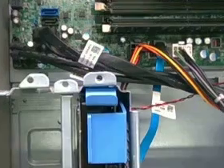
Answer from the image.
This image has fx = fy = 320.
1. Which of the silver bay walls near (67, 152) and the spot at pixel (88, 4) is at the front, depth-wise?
The silver bay walls near (67, 152).
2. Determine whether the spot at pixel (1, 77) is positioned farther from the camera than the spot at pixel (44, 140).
No.
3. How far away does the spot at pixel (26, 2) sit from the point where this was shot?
302 millimetres.
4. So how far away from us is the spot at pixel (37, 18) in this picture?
303 millimetres.
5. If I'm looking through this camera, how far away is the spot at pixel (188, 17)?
308 millimetres.
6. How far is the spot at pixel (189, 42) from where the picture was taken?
307 millimetres.
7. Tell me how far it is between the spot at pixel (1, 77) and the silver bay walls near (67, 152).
118 millimetres.
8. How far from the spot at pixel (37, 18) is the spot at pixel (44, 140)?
121 millimetres.
